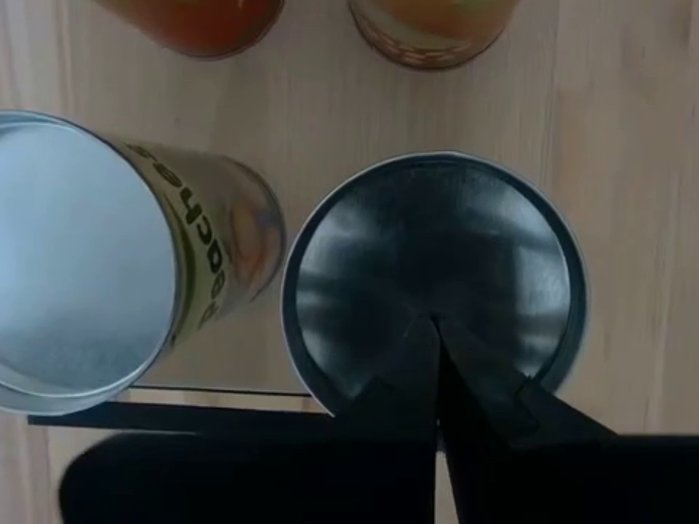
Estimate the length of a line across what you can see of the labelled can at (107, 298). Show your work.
Physical size: about 6.3 cm
Opposite edges: (107, 134), (107, 398)
Size in the image = 398 - 134 = 264 px
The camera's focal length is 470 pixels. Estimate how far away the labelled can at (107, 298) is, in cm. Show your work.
Depth = focal length * physical size / size in the image = 470 * 6.3 / 264 = 11.2 cm
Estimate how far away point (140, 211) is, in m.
0.110
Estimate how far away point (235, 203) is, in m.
0.153
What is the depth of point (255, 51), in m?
0.190
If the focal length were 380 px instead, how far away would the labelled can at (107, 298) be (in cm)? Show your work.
Depth = focal length * physical size / size in the image = 380 * 6.3 / 264 = 9.1 cm
